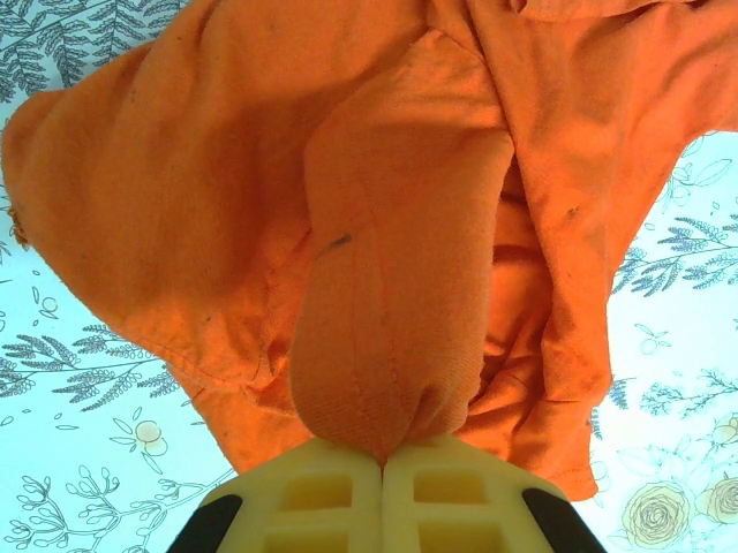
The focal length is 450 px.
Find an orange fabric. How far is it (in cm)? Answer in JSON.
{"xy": [201, 190], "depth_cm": 15.2}
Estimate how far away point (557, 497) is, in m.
0.06
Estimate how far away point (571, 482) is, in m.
0.20
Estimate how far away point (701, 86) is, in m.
0.19
